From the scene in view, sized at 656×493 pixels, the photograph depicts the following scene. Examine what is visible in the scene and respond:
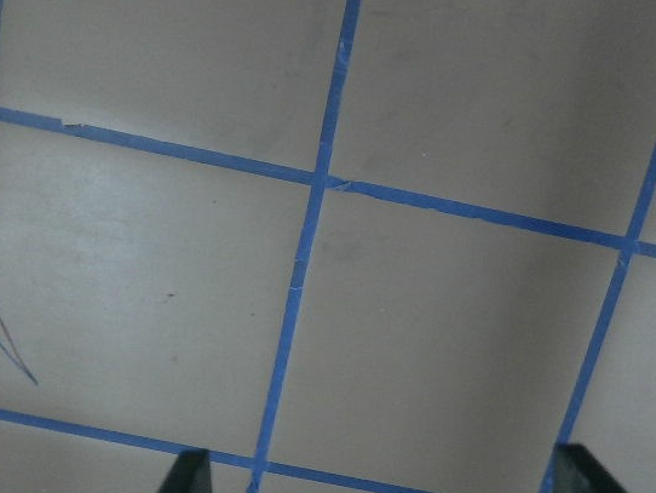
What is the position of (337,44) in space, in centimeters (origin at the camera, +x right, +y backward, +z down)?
(0.6, -39.7, -14.1)

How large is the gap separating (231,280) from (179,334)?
6.2 centimetres

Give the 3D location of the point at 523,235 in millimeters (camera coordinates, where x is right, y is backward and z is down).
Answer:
(147, -421, -8)

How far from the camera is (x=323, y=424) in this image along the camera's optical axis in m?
0.46

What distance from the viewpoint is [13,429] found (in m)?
0.46

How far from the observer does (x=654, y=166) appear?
1.341 ft

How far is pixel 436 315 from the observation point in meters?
0.44

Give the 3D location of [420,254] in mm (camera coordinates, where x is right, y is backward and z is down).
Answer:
(70, -426, 6)

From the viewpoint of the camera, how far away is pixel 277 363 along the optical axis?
17.59 inches

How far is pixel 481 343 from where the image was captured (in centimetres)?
44.0

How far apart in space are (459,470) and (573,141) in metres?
0.28

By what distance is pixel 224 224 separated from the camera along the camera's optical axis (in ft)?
1.39

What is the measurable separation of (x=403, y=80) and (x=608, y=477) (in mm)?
325

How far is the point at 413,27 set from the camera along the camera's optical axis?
1.291 ft

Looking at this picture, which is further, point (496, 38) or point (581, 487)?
point (496, 38)

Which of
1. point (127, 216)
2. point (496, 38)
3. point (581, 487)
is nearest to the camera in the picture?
point (581, 487)

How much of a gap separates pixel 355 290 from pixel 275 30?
0.20 meters

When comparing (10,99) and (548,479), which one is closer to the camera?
(10,99)

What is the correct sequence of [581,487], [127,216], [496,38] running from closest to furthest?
[581,487] → [496,38] → [127,216]

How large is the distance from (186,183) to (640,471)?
435 mm

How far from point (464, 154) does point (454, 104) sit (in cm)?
3.6

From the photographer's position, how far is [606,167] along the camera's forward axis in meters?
0.41
